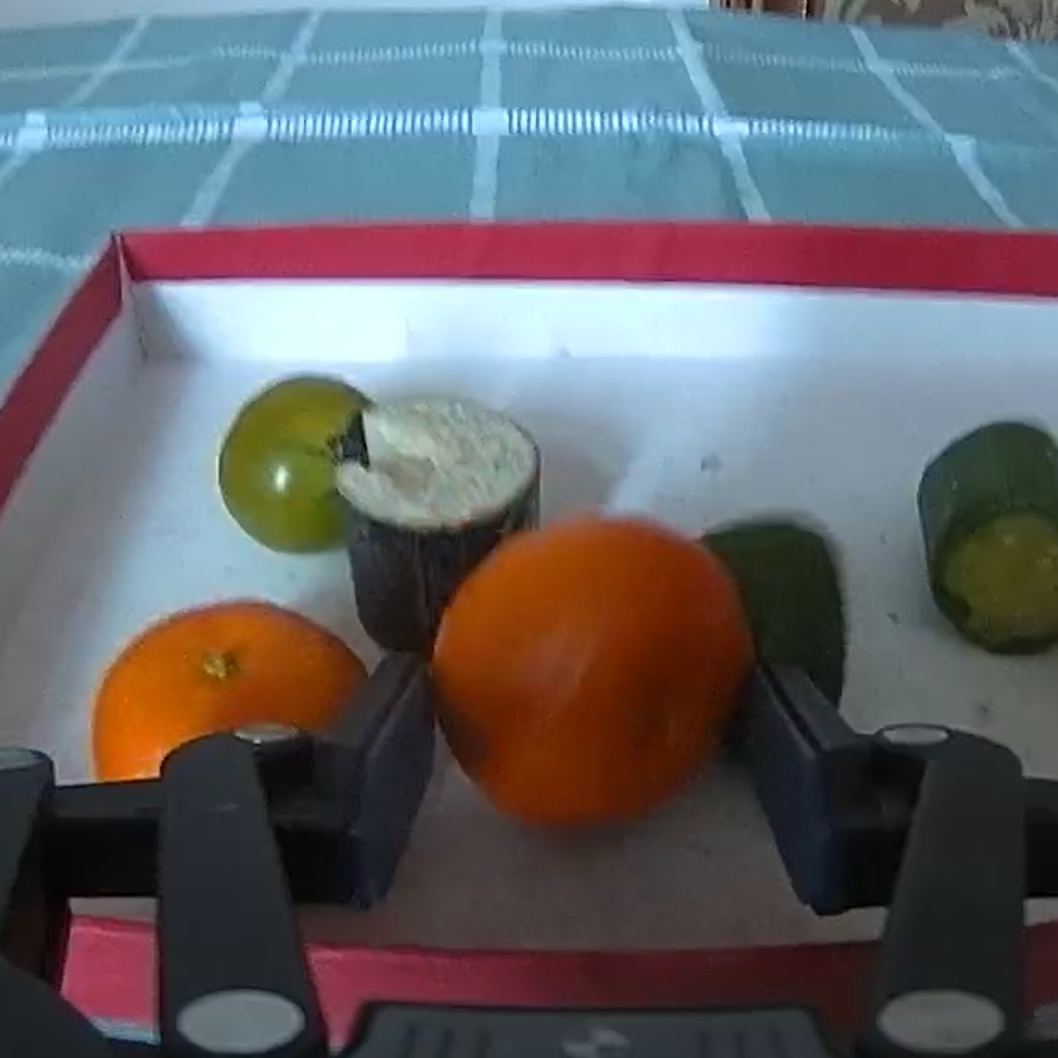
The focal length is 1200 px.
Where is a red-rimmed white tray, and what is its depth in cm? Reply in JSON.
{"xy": [16, 468], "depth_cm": 20.8}
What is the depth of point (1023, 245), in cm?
28.4
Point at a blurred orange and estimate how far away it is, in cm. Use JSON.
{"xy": [597, 666], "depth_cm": 13.1}
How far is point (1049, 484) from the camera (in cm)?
20.6
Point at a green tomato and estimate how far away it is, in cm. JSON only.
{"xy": [285, 463], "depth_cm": 20.4}
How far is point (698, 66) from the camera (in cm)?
49.8
